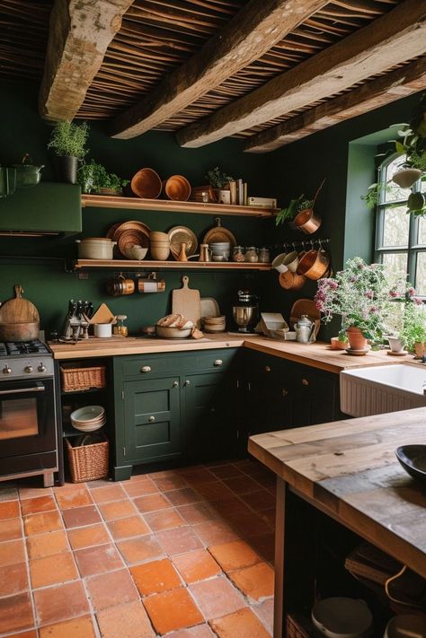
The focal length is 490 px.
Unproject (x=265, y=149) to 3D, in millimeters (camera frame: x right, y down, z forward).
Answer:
(483, -1559, 4523)

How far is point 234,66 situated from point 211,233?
2.03 metres

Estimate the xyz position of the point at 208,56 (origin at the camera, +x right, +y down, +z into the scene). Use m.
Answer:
(-0.03, -1.36, 2.55)

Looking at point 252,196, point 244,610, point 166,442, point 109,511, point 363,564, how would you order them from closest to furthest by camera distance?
1. point 363,564
2. point 244,610
3. point 109,511
4. point 166,442
5. point 252,196

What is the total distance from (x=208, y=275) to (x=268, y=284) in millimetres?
605

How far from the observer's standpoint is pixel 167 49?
2.69 meters

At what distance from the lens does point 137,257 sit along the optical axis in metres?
3.95

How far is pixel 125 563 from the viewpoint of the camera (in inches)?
103

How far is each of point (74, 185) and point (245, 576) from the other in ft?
8.91

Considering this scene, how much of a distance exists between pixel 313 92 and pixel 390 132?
0.78 metres

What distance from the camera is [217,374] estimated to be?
3.88m

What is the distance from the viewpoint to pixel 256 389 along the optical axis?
152 inches

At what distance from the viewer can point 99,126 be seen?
4051 mm

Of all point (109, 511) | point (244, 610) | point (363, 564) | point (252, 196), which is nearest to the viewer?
point (363, 564)

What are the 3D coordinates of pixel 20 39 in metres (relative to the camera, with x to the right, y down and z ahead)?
(-1.09, -1.59, 2.79)

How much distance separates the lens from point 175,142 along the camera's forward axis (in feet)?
14.3

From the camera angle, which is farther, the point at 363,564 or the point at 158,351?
the point at 158,351

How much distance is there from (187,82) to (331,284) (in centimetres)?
160

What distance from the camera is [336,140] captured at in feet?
12.5

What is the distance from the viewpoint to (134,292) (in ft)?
14.0

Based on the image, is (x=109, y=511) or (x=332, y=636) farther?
(x=109, y=511)

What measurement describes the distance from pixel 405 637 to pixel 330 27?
8.17 feet

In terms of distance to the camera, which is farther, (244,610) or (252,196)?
(252,196)
